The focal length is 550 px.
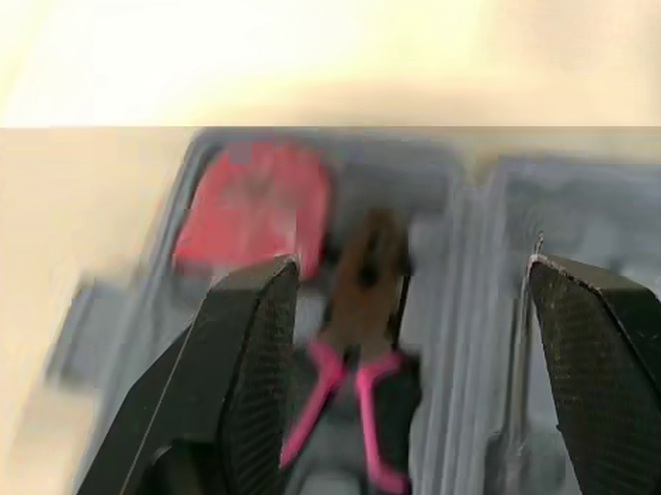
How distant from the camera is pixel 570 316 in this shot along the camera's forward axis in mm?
83

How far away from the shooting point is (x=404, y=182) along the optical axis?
230mm

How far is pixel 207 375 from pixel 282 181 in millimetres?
165

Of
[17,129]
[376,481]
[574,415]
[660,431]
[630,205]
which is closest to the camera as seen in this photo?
[660,431]

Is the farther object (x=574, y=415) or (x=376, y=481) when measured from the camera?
(x=376, y=481)

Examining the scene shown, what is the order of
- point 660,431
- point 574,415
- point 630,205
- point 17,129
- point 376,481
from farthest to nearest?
point 17,129 → point 630,205 → point 376,481 → point 574,415 → point 660,431

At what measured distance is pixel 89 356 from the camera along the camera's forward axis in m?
0.207

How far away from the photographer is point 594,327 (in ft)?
0.240

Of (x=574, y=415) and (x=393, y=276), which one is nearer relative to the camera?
(x=574, y=415)

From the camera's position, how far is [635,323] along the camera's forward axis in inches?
2.63

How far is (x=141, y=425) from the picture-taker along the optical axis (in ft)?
0.207

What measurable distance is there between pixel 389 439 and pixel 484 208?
0.094m

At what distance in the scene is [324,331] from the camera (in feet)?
0.678

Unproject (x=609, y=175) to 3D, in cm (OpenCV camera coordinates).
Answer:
(11.2, -2.9, 21.1)

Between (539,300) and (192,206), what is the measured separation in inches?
6.34

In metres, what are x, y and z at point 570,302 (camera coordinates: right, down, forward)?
(0.037, 0.009, 0.083)

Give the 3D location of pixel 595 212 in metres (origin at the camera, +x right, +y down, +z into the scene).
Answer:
(0.108, -0.014, 0.216)

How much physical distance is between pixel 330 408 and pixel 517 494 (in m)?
0.070

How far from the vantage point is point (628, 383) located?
0.064m

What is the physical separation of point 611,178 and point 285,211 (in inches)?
5.16

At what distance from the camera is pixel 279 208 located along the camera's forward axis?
0.730 feet

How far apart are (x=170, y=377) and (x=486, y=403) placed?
0.147 m

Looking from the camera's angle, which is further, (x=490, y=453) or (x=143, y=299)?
(x=143, y=299)
